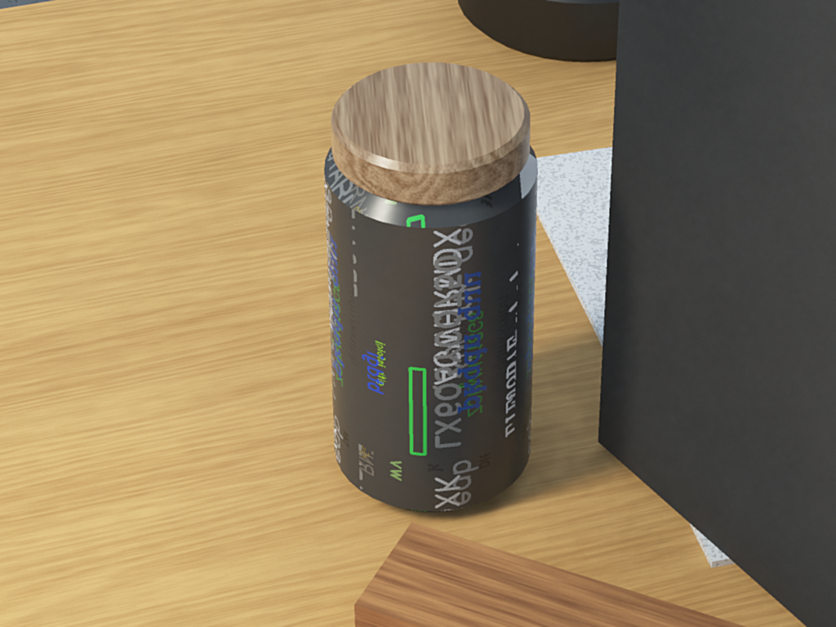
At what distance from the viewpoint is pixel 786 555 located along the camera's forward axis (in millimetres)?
770

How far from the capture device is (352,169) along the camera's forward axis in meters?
0.747

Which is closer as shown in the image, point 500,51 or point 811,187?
point 811,187

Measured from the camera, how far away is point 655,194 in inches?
29.92

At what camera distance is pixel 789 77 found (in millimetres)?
682

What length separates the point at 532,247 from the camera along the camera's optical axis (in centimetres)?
77.7

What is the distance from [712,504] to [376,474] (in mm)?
110

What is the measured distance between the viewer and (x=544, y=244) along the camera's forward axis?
0.942m

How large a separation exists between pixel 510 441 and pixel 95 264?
205 mm

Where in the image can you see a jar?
(431, 284)

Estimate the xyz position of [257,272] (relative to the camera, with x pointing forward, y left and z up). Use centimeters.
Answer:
(92.9, 6.1, 1.6)

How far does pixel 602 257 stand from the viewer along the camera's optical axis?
0.930 meters

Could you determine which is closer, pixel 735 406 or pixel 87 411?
pixel 735 406

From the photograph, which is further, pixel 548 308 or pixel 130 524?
pixel 548 308

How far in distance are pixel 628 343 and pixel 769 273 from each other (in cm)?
9.2

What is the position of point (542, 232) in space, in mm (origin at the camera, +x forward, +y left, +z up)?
(948, -48, 31)

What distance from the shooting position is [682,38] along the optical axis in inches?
28.28

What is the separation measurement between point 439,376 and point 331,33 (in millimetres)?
323
